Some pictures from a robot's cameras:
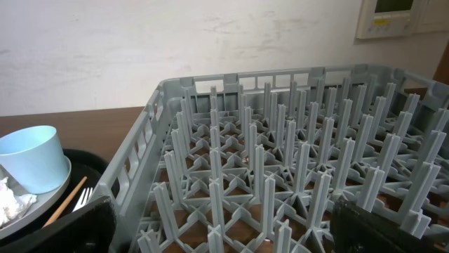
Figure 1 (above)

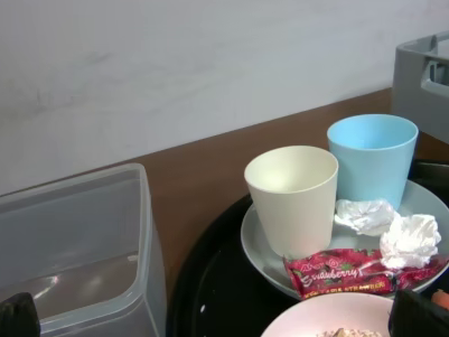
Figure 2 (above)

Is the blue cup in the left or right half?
right
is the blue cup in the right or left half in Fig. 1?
left
